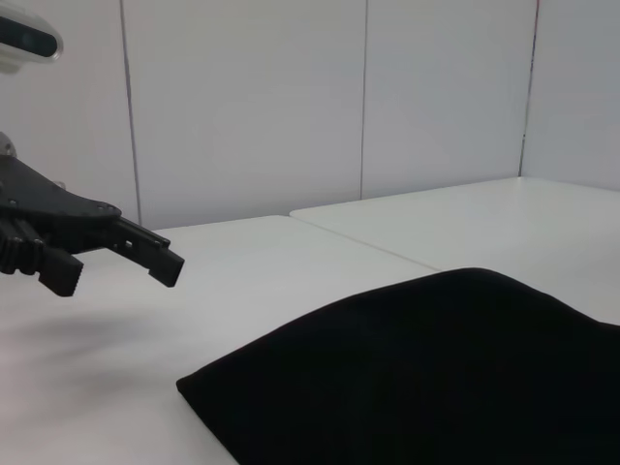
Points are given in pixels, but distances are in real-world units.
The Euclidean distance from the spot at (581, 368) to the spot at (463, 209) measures 562 mm.
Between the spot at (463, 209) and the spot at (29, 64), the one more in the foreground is the spot at (29, 64).
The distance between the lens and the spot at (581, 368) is 419 mm.
